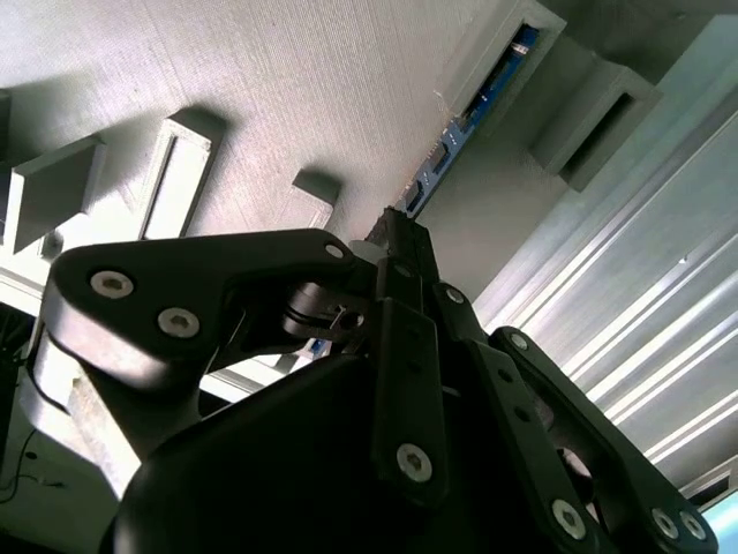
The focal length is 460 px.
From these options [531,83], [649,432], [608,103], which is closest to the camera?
[608,103]

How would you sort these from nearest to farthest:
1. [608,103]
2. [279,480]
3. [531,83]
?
1. [279,480]
2. [608,103]
3. [531,83]

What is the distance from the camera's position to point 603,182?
0.565 feet

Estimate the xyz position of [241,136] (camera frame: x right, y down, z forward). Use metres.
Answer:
(-0.046, -0.050, 0.165)

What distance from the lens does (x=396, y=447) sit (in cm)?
6.8

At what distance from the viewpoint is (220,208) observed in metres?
0.181

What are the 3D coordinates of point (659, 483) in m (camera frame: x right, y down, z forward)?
(0.060, 0.043, 0.093)

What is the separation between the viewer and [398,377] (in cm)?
8.1

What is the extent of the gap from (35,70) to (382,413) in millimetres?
174

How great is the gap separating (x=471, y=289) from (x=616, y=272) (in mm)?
62

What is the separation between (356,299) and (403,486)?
0.187 feet

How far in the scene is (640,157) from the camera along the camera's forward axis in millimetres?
167

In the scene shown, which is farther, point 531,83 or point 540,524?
point 531,83

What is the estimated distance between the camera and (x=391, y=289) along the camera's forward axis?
0.111 metres

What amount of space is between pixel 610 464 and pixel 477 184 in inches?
4.15

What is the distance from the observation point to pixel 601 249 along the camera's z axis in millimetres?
187

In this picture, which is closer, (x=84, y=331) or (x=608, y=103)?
(x=84, y=331)

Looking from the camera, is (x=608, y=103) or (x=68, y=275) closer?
(x=68, y=275)

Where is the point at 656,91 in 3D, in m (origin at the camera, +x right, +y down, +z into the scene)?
(0.082, -0.052, 0.128)

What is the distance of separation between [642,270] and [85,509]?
206.7 cm

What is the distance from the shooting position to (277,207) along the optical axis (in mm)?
178

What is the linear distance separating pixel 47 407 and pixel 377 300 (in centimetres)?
6.6

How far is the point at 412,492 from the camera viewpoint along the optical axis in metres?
0.062
